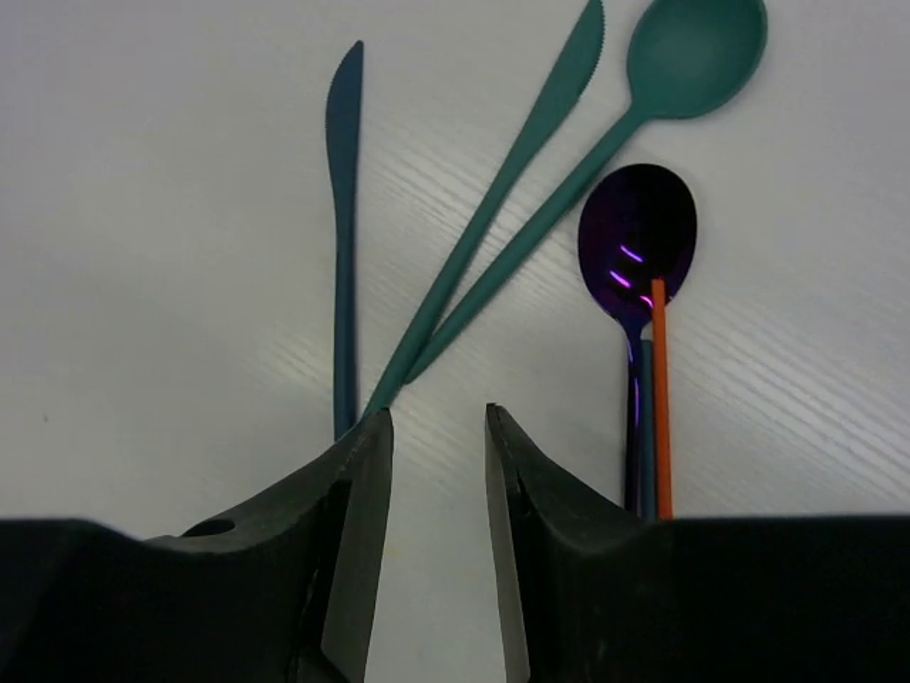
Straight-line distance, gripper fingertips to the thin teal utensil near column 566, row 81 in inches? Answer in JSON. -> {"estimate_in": 5.2}
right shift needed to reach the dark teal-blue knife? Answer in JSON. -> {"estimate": false}
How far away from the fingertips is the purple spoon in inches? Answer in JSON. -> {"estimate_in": 3.7}
